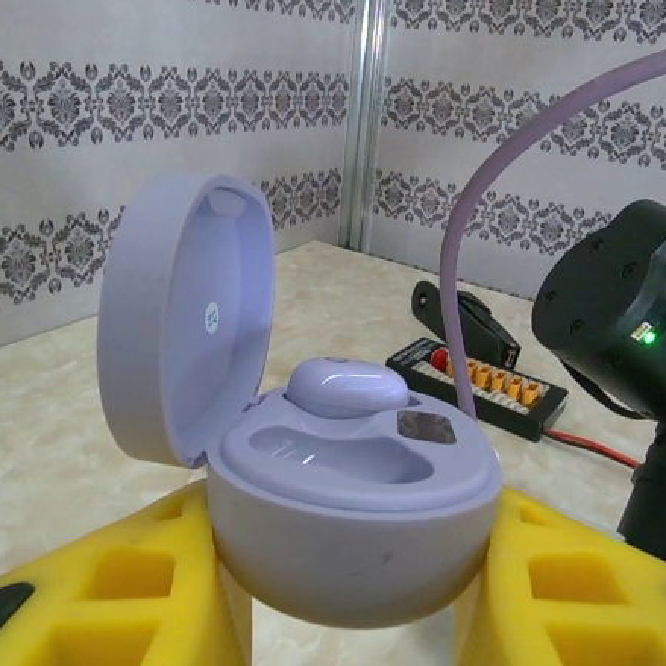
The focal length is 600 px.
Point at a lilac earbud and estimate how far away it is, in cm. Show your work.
Location: (345, 387)
Endpoints: (287, 387), (407, 387)
Size in pixels = 407 − 287 = 120 px
Actual size ≈ 2.0 cm
Depth = focal length × actual size ÷ size in pixels = 600 × 2.0 ÷ 120 = 10.0 cm
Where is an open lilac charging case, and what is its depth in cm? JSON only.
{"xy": [357, 530], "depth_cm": 6.3}
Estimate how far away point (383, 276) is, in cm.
77.2
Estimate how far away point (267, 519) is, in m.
0.066
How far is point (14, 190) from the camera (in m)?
0.502
